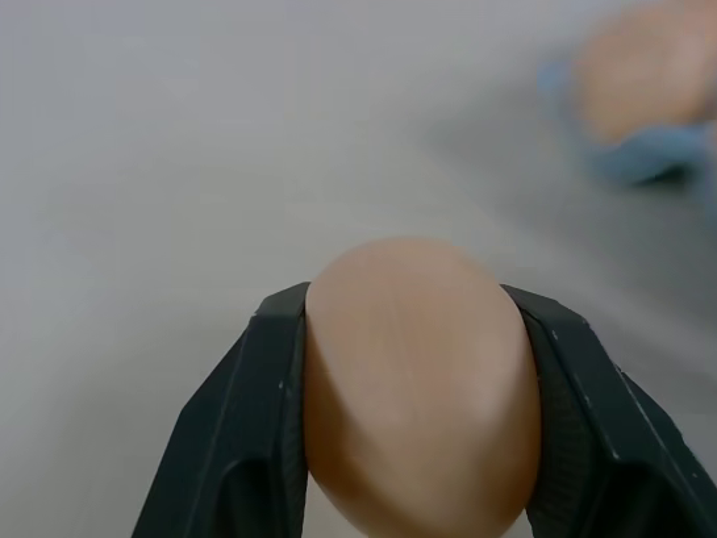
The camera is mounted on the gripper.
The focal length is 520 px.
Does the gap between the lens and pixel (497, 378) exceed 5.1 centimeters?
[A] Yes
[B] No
A
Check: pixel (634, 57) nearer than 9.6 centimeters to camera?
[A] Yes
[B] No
B
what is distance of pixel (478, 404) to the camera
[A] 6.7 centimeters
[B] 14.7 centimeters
A
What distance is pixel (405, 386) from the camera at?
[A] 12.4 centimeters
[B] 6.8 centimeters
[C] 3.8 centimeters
B
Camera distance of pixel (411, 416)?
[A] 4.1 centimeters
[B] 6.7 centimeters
B
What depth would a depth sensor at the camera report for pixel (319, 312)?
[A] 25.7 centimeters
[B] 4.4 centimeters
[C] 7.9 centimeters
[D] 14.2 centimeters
C
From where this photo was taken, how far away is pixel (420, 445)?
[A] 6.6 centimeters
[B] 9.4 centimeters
A
